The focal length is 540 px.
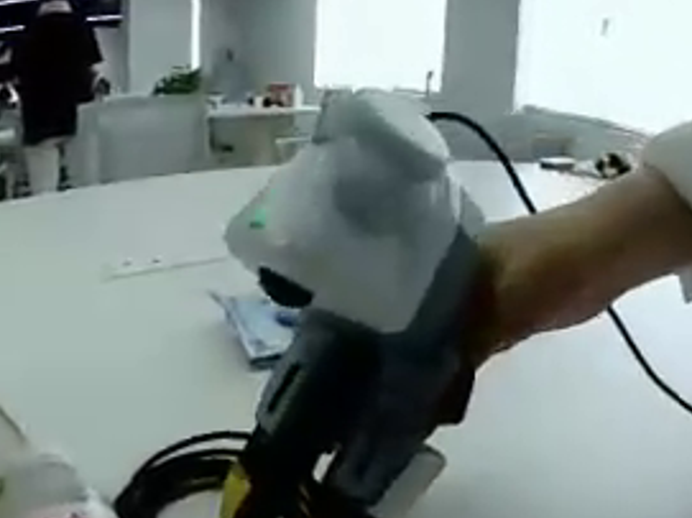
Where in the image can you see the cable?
(164, 511)

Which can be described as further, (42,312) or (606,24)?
(606,24)

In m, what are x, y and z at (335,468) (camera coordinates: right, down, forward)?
(-0.004, 0.078, 0.192)

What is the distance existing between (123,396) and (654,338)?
499mm

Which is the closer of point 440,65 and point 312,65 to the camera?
point 440,65

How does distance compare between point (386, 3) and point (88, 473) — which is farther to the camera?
point (386, 3)

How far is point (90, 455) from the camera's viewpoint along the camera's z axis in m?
0.286

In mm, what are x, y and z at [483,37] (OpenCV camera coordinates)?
(817, -1356, 2978)

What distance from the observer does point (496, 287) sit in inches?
7.94

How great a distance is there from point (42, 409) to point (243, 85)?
6.083 m

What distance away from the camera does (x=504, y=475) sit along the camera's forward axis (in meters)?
0.291

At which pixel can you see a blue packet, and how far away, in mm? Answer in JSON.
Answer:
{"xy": [256, 327], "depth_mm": 440}

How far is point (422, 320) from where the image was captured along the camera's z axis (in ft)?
0.595

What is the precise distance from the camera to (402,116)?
0.546 feet

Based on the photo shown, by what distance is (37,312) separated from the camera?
1.547 feet

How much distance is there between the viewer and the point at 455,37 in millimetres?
3164

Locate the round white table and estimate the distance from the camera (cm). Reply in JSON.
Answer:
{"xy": [6, 320], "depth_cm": 45.4}

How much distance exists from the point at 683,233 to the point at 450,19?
133.30 inches

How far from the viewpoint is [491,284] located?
0.663 ft

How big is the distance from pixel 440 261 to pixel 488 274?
0.116ft
